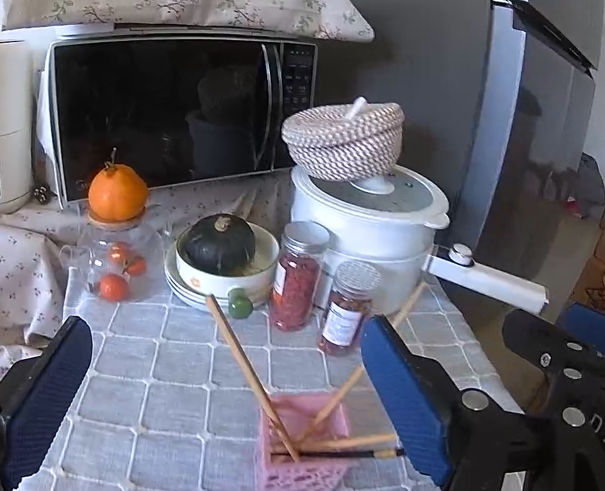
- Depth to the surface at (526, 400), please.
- 707 mm.
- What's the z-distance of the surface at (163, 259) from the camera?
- 602 mm.
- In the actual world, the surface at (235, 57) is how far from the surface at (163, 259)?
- 350 mm.
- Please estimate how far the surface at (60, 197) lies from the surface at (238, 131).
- 319 mm.
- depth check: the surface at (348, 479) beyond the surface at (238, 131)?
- No.
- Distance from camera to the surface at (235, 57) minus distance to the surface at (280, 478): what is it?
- 277 mm.
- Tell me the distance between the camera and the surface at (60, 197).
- 510 mm.
